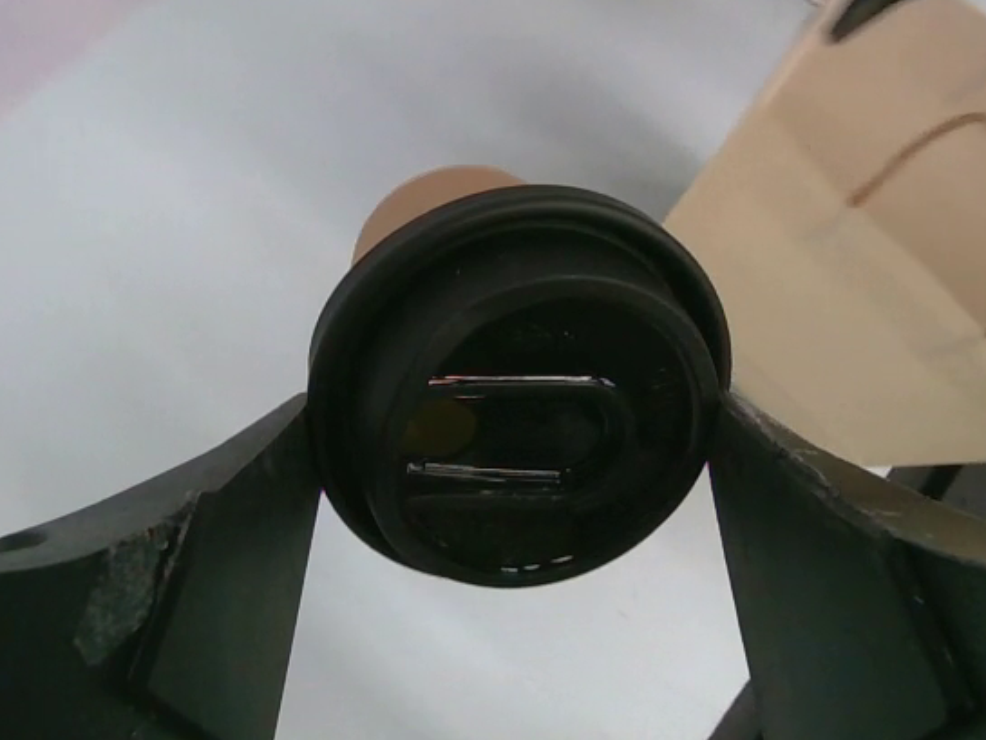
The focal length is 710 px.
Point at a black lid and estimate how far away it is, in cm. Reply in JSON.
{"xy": [518, 382], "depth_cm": 13.1}
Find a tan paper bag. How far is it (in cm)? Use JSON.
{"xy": [909, 288], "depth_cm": 30.9}
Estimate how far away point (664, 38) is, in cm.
62.5
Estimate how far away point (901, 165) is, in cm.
40.7
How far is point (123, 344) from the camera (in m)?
0.52
